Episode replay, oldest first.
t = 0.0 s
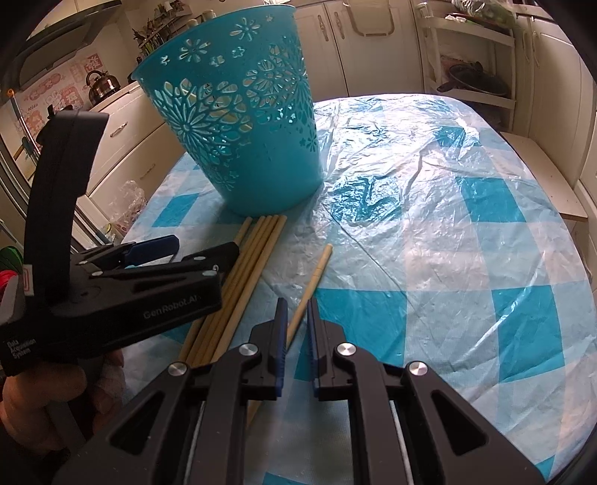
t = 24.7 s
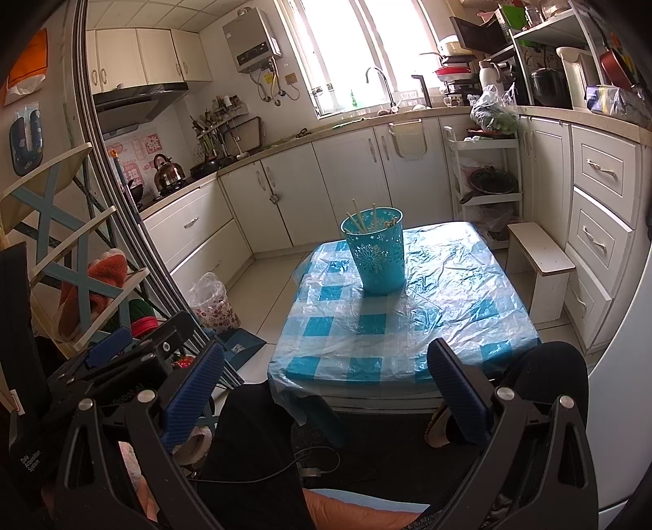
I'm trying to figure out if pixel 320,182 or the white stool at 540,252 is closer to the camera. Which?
white stool at 540,252
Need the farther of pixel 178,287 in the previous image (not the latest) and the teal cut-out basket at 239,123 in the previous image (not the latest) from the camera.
teal cut-out basket at 239,123 in the previous image (not the latest)
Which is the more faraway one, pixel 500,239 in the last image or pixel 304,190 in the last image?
pixel 304,190 in the last image
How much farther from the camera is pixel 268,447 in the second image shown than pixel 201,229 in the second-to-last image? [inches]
4.6
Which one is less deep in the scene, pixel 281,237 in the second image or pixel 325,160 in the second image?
pixel 325,160 in the second image
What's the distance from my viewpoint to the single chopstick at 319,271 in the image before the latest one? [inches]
5.8
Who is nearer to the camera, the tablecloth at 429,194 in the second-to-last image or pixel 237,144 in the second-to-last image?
pixel 237,144 in the second-to-last image
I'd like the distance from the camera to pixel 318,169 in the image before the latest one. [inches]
7.6
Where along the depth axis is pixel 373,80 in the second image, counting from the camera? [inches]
56.8
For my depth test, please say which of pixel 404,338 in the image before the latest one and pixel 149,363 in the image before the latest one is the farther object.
pixel 149,363 in the image before the latest one
